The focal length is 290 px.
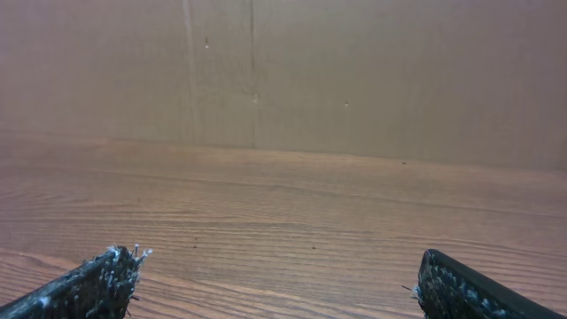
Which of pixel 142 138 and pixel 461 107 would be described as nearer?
pixel 461 107

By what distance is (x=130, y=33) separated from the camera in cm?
61.3

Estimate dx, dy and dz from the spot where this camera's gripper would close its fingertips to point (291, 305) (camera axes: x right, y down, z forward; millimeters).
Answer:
(10, 115, 197)

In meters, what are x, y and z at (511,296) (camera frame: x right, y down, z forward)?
(0.052, 0.031, 0.064)

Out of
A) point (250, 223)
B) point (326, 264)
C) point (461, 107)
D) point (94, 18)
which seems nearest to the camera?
point (326, 264)

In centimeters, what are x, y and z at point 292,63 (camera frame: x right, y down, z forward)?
(2.4, -18.9, 57.6)

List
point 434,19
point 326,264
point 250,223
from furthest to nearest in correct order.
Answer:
point 434,19 → point 250,223 → point 326,264

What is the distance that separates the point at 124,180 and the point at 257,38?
37.2cm

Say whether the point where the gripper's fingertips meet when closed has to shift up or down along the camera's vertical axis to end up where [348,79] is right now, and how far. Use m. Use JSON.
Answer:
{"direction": "up", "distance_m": 0.190}

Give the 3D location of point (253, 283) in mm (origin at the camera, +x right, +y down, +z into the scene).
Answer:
(-30, 139, 317)

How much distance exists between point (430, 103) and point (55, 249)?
2.130 ft

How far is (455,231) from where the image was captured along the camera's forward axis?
393 millimetres

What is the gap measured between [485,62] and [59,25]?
2.887ft

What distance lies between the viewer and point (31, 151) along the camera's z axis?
651mm

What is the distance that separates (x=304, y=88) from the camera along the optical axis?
0.590m

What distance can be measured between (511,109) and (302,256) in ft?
1.614

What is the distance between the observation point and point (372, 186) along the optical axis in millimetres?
505

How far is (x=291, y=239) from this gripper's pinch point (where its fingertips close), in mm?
296

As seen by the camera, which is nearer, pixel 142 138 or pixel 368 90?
pixel 368 90

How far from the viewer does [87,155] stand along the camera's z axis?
62.9 centimetres

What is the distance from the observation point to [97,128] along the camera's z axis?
2.370 ft

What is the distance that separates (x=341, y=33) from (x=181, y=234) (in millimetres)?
446

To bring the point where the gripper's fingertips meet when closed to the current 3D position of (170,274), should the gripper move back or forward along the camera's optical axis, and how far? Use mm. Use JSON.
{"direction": "forward", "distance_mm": 234}

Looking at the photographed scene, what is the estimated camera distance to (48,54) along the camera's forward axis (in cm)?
66.9

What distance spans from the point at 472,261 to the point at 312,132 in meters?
0.369

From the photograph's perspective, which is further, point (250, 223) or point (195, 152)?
point (195, 152)

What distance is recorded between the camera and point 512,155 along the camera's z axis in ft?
1.848
